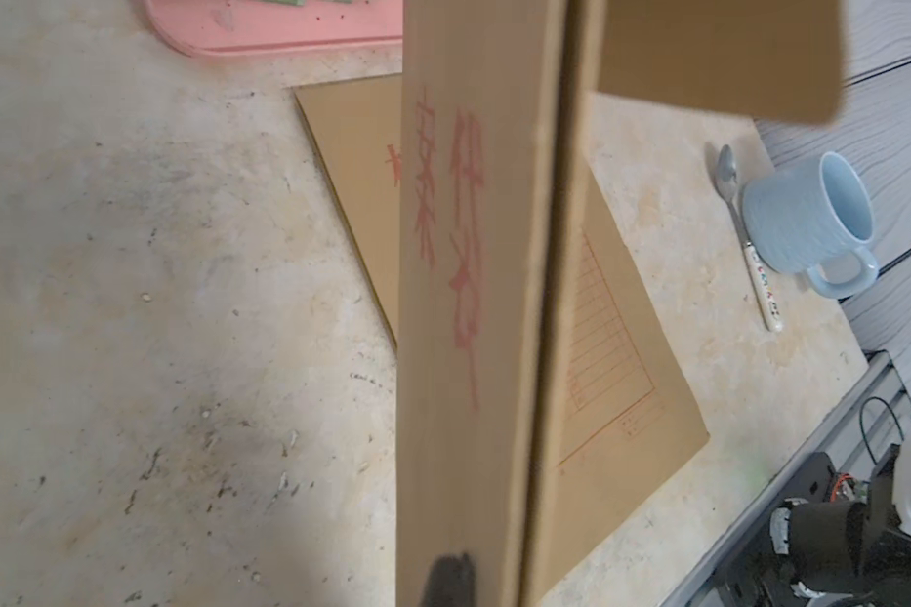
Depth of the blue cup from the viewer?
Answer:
25.1 inches
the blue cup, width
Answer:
4.7 inches
